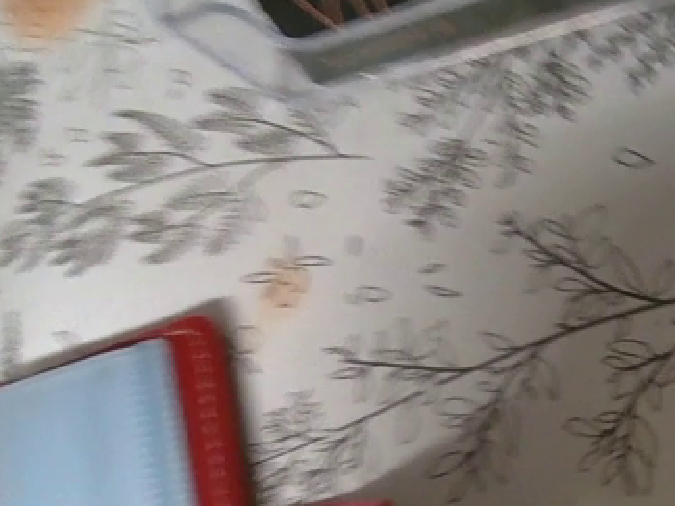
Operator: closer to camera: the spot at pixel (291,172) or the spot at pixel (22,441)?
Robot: spot at pixel (291,172)
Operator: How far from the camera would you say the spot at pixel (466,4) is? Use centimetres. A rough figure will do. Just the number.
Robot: 12
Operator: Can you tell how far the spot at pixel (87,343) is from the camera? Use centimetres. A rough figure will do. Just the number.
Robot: 18
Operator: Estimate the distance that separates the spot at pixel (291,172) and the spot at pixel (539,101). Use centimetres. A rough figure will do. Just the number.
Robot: 5
